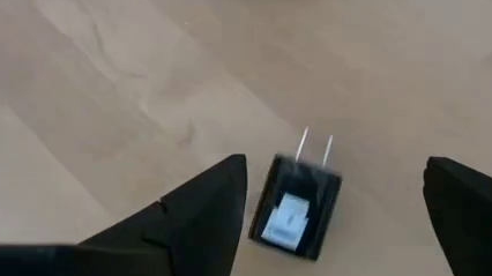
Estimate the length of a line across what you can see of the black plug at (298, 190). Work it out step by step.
True size ≈ 3.0 cm
Edges: (267, 181), (334, 202)
Apparent size = sqrt((334 - 267)^2 + (202 - 181)^2) = 70 px
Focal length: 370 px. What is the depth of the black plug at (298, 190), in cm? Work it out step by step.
Depth = focal length * true size / apparent size = 370 * 3.0 / 70 = 15.9 cm
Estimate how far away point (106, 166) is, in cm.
18.8
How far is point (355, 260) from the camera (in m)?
0.18
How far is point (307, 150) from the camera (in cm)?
19.1
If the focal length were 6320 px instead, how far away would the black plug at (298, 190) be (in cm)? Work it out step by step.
Depth = focal length * true size / apparent size = 6320 * 3.0 / 70 = 270.9 cm
